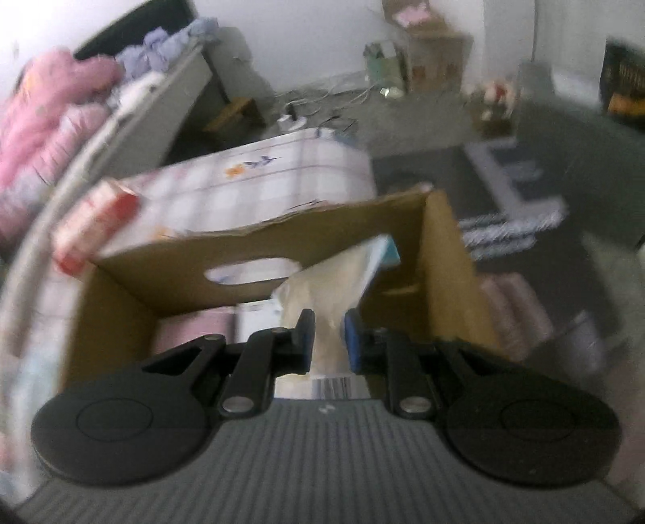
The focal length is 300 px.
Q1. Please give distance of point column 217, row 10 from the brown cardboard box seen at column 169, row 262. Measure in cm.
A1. 160.7

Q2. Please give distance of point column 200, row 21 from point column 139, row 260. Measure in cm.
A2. 160.4

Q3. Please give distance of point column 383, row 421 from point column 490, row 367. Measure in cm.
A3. 3.8

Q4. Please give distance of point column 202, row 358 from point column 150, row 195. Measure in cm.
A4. 46.2

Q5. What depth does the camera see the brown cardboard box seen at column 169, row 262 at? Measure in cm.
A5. 20.8

